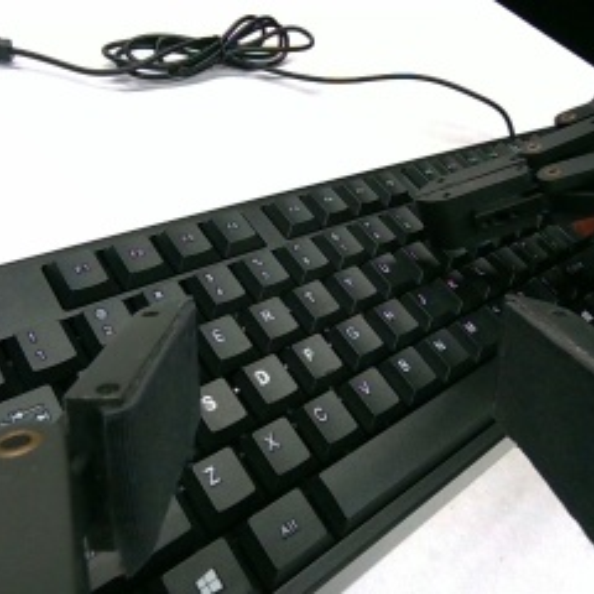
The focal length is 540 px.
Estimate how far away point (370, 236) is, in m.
0.216
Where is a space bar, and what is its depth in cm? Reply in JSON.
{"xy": [367, 478], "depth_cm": 15.1}
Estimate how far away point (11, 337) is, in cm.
14.6
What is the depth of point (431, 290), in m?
0.207
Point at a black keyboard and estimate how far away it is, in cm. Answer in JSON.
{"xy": [347, 330], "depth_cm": 18.0}
